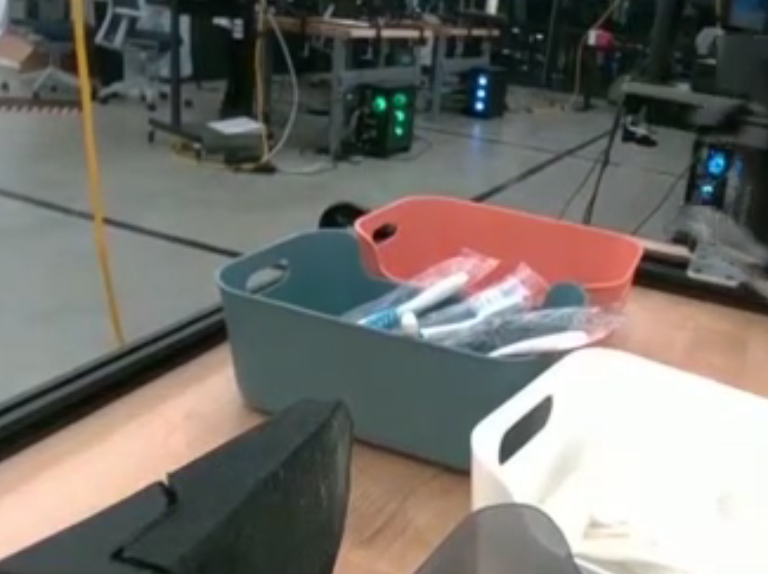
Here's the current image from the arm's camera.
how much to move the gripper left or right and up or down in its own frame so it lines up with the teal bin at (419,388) 5.0 cm to the left, then 13.0 cm down
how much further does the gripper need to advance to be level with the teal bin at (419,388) 25.3 cm
